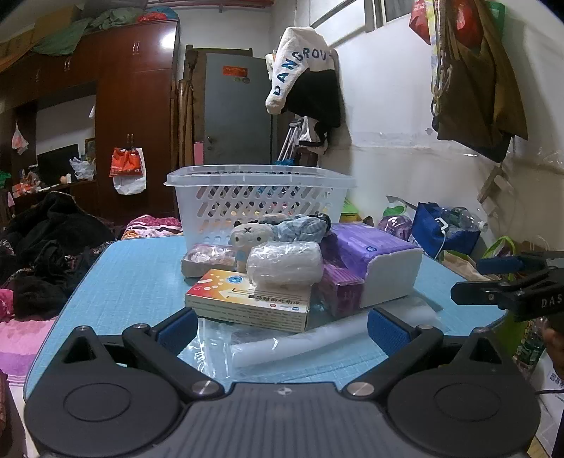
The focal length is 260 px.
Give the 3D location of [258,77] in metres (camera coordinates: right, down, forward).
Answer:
(-0.267, -1.908, 2.442)

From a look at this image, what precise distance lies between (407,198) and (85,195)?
8.841ft

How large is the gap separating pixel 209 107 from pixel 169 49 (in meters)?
0.802

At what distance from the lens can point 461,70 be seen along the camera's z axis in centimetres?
45.2

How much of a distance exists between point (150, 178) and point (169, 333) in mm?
2516

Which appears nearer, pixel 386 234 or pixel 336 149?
pixel 386 234

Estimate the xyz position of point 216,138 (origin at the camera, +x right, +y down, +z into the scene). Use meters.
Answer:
(-0.702, -1.186, 2.558)

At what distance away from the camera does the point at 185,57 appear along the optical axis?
2243mm

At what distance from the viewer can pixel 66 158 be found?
1.947m

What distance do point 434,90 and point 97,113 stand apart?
8.661 feet

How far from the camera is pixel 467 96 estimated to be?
471 mm

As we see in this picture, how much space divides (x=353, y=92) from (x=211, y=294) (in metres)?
1.475

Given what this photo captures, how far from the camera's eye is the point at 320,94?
133.1cm

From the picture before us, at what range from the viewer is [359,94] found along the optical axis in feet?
4.047

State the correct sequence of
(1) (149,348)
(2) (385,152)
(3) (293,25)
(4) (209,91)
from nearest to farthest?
(1) (149,348) < (2) (385,152) < (3) (293,25) < (4) (209,91)

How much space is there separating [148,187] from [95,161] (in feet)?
2.085

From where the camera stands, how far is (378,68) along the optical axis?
3.398ft

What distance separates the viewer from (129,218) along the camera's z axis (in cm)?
224.8

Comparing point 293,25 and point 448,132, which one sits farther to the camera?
point 293,25

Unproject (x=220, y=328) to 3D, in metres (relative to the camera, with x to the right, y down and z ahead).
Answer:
(-0.059, 0.074, 0.238)

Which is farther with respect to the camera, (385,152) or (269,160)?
(269,160)

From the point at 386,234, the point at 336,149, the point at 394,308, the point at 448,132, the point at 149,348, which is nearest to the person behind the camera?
the point at 149,348

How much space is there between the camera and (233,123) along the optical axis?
2.558 m
